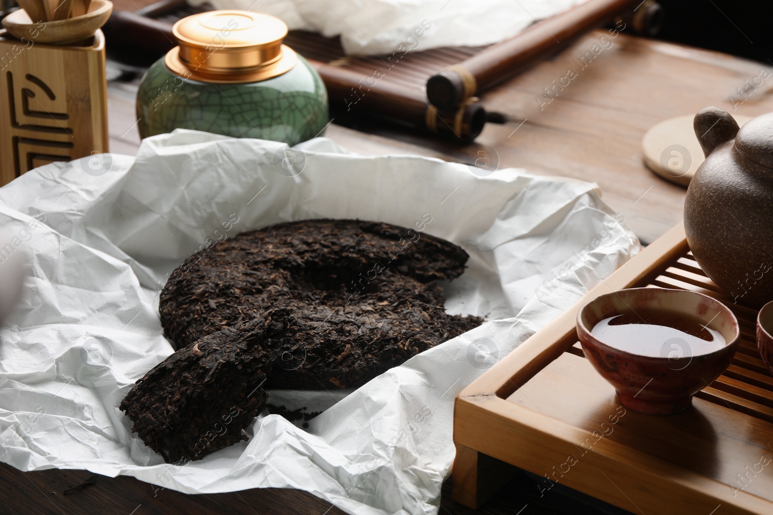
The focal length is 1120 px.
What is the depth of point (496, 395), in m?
0.495
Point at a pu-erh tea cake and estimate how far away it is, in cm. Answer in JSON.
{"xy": [291, 324], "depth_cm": 56.7}
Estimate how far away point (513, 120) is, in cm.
81.8
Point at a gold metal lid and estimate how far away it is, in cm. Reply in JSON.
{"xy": [230, 47], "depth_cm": 67.2}
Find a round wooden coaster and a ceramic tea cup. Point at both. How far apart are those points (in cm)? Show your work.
Round wooden coaster: at (676, 148), depth ≈ 76.1 cm
Ceramic tea cup: at (672, 359), depth ≈ 46.5 cm
Difference in the image plane ≈ 14.0 cm
Depth difference = 76.1 - 46.5 = 29.6 cm
Distance = sqrt(difference in the image plane^2 + depth difference^2) = sqrt(14.0^2 + 29.6^2) = 32.7 cm
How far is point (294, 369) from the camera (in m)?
0.556
